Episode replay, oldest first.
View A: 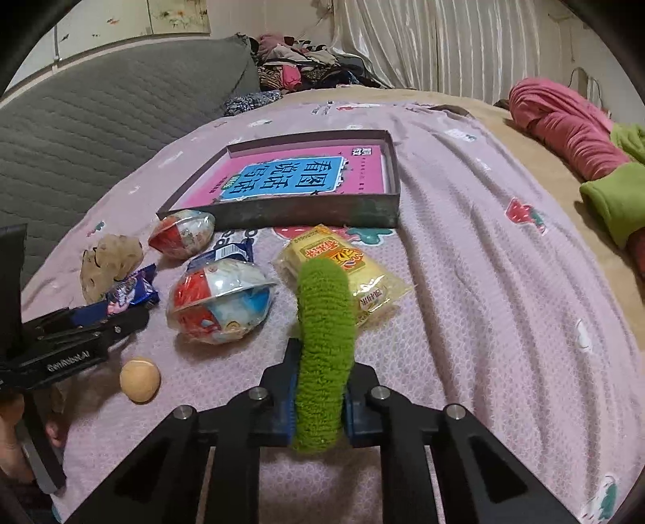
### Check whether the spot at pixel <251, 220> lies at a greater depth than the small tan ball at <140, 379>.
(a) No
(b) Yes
b

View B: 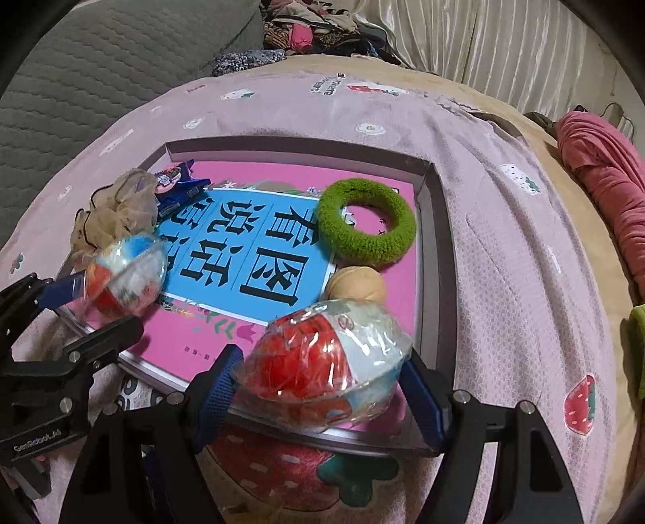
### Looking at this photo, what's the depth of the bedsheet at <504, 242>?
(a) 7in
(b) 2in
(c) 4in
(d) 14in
a

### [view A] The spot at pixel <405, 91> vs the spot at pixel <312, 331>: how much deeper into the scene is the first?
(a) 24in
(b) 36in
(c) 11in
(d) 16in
b

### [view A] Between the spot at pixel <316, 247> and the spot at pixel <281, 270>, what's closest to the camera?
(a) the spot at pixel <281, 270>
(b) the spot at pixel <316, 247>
b

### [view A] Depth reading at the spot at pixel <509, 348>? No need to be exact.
5in

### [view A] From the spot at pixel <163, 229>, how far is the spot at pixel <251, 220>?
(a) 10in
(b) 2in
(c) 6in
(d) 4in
d

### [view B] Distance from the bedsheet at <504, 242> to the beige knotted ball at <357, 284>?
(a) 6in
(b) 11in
a

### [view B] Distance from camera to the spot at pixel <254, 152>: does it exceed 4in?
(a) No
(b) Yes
b

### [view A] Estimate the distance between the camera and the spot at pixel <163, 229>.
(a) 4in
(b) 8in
b

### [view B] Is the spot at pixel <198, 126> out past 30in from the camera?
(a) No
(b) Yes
a

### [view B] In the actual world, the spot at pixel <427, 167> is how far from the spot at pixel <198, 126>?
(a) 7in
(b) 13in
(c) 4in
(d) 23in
b

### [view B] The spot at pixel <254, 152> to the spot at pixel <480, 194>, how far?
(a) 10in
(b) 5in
a

